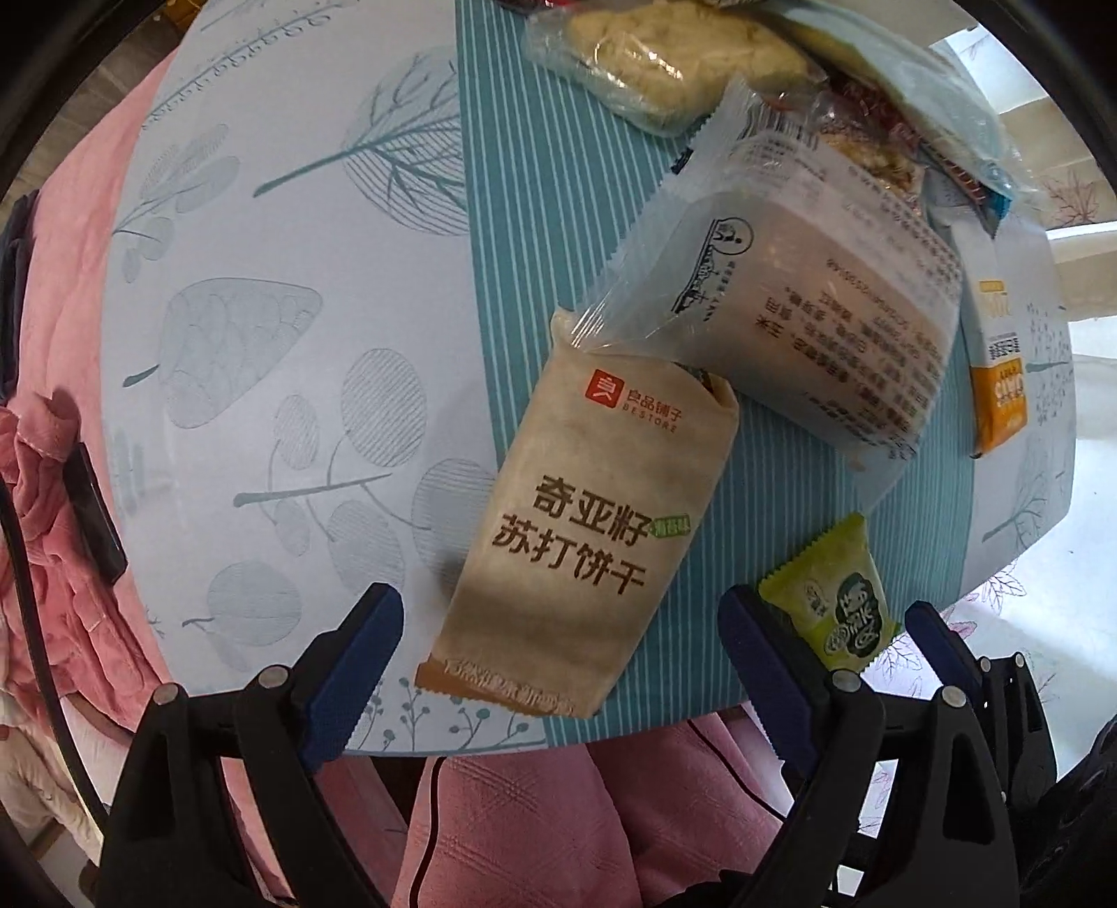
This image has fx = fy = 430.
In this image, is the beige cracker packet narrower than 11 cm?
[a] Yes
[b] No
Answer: [a]
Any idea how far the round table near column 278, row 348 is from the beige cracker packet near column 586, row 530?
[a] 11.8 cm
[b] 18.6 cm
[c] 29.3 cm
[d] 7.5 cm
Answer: [a]
